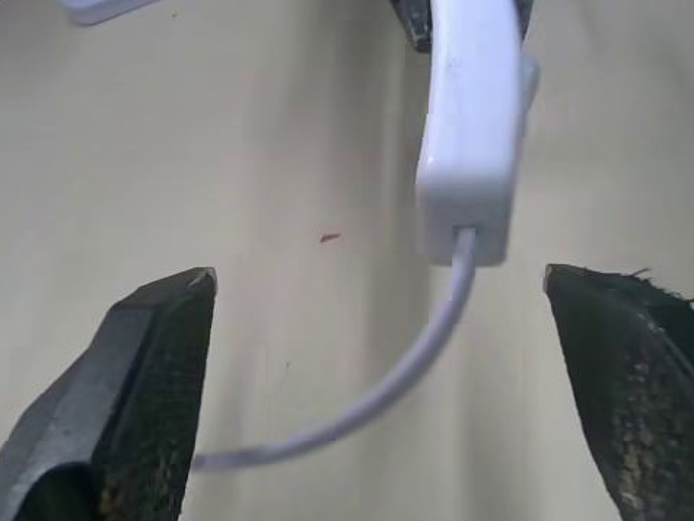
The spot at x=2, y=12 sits 0.32 m from the camera.
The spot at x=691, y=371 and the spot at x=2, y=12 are 0.38 m apart.
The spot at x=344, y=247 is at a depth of 0.20 m.
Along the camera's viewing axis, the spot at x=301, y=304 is 0.19 m out.
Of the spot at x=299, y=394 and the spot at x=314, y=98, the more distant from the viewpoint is the spot at x=314, y=98.
